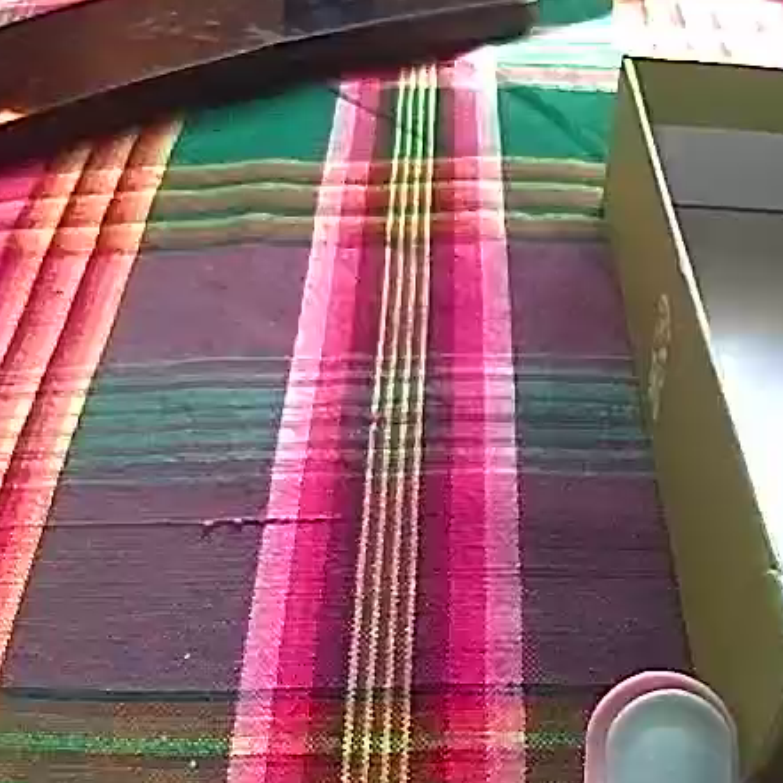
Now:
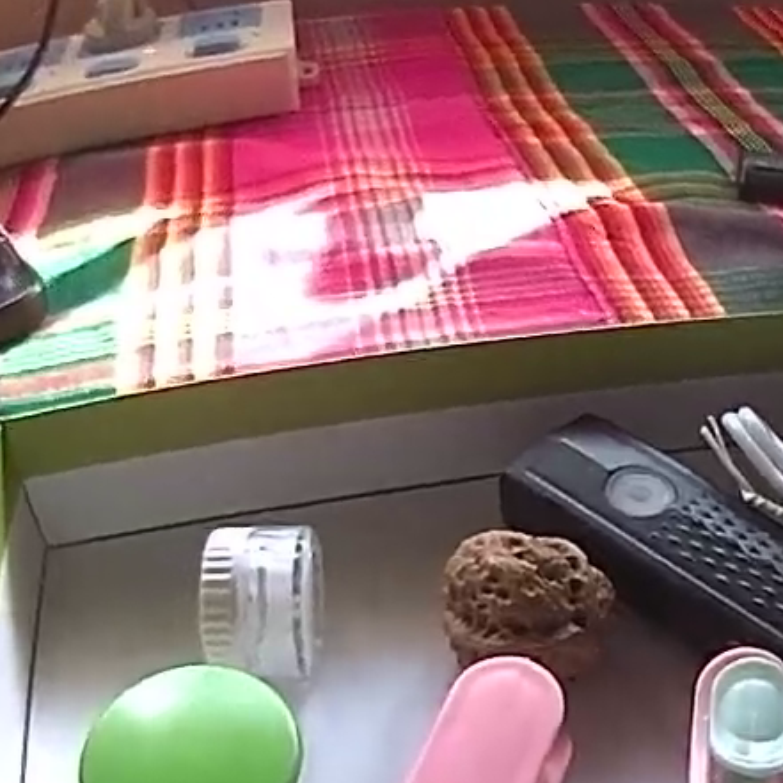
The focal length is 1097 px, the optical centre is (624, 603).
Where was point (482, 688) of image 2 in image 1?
out of view
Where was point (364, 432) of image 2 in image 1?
out of view
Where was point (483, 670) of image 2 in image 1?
out of view
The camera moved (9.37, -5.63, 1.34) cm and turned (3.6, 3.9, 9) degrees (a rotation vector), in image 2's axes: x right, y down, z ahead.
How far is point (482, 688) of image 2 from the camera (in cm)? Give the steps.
Match in image 1: out of view, so can't triangulate
Estimated depth ≈ 16.5 cm
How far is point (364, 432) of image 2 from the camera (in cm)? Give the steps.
Match in image 1: out of view, so can't triangulate
Estimated depth ≈ 21.5 cm
